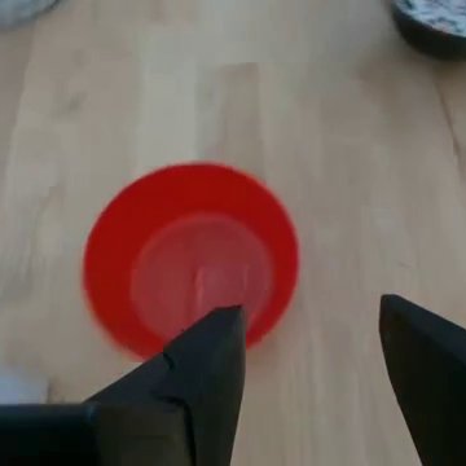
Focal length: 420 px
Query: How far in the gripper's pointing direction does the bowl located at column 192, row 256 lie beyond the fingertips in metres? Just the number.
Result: 0.154
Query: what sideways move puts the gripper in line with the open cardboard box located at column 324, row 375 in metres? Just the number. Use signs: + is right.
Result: Not found.
